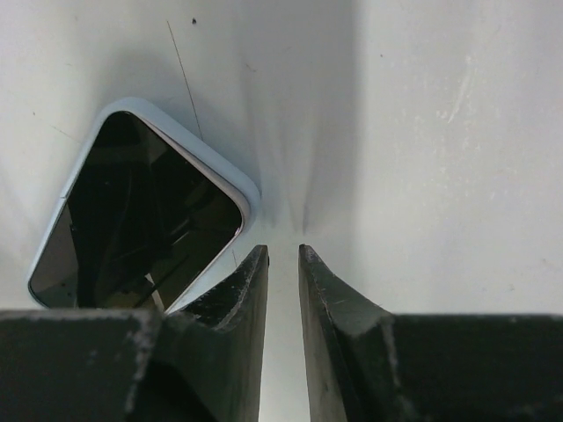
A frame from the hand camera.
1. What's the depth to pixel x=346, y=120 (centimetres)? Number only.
13.4
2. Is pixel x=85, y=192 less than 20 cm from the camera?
Yep
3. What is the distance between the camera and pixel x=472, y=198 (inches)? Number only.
5.4
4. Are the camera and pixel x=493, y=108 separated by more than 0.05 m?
Yep
